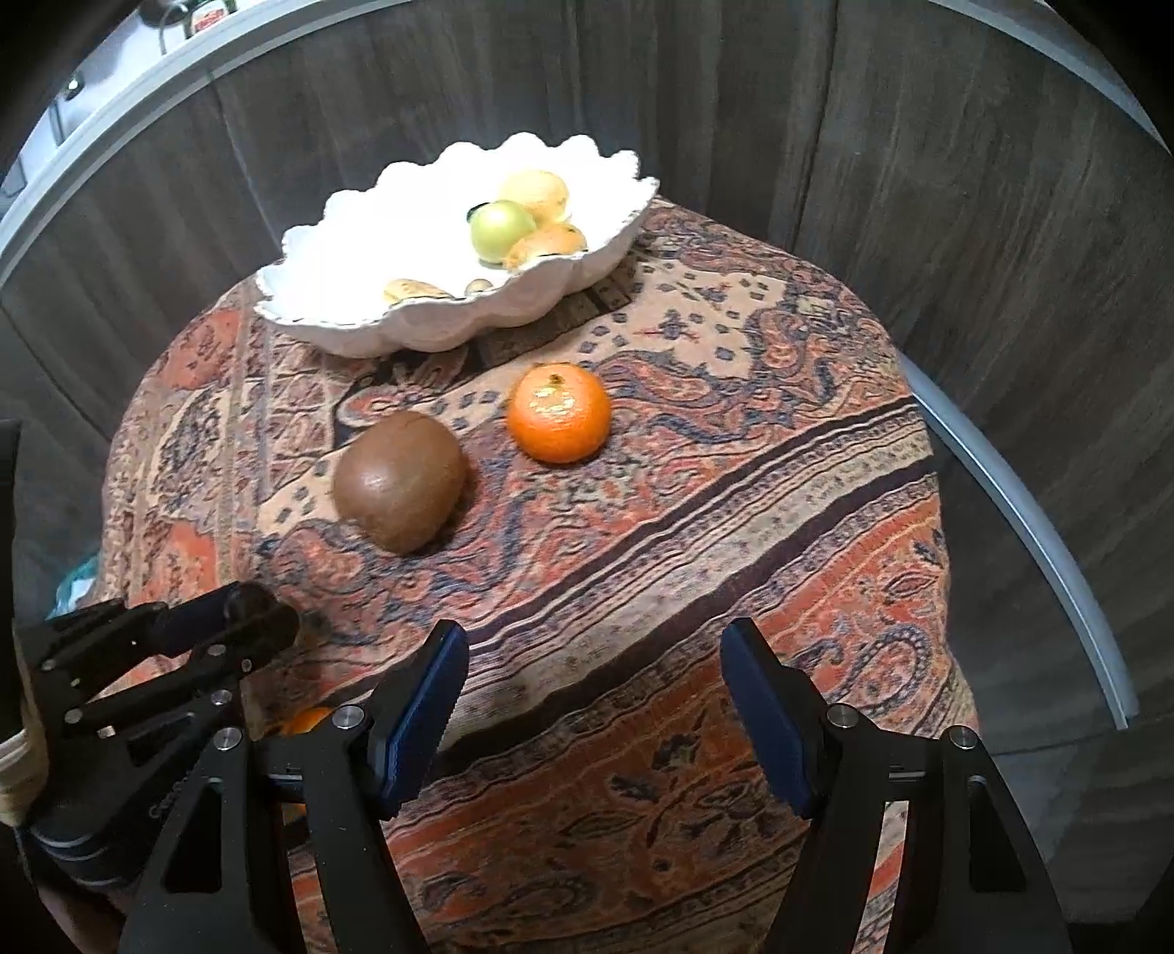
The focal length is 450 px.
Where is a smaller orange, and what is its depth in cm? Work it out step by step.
Location: (560, 409)
Edge pixels: (506, 413), (610, 413)
Apparent span = 610 - 506 = 104 px
Real span ~ 4.5 cm
Distance = focal length * real span / apparent span = 450 * 4.5 / 104 = 19.5 cm
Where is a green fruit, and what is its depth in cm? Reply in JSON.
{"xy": [499, 223], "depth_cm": 26.1}
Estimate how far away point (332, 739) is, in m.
0.065
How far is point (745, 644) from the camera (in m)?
0.100
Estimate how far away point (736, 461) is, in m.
0.207
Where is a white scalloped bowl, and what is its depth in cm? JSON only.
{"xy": [405, 227], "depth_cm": 32.2}
